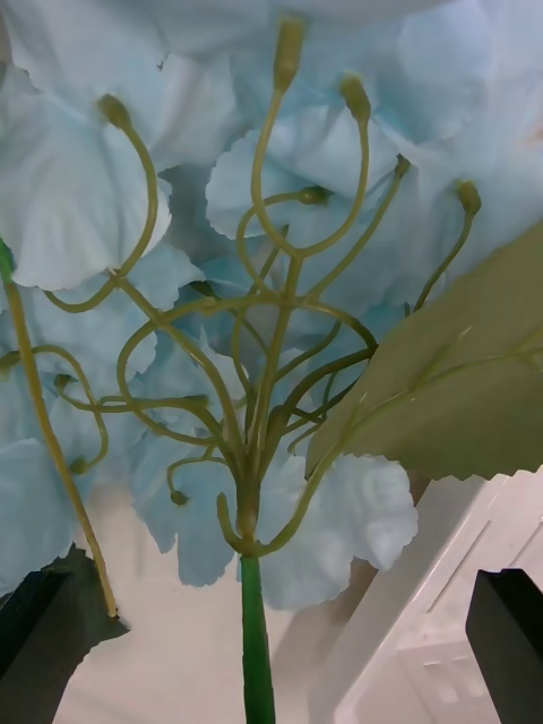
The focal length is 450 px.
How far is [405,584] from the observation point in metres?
0.19

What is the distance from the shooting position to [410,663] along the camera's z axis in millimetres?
267

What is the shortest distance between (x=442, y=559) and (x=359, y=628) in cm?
6.1

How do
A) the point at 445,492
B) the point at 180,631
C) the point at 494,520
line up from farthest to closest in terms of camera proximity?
1. the point at 494,520
2. the point at 180,631
3. the point at 445,492

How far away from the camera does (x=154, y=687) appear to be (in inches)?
8.96

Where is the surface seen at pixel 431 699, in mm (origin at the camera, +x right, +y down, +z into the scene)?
(96, 194, 254)

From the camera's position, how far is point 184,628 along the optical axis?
0.701 ft

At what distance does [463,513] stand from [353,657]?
9.7 centimetres

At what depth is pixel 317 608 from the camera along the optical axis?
243mm

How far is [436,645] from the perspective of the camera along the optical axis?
0.29 m

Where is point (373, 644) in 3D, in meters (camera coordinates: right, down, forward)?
(0.050, 0.130, 0.203)

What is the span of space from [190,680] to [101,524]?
5.11 inches

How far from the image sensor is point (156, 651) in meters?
0.21

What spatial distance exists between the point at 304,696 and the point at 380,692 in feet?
0.22

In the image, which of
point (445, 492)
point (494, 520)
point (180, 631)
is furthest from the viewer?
point (494, 520)

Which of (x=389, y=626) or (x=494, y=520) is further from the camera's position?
(x=494, y=520)

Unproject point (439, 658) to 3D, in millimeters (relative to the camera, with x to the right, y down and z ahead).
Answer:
(110, 187, 279)

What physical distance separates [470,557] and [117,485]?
0.690 feet

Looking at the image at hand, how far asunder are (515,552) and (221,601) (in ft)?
0.62

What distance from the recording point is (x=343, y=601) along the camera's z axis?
9.78 inches

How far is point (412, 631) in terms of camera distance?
0.880ft

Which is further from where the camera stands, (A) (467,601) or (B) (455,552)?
(A) (467,601)
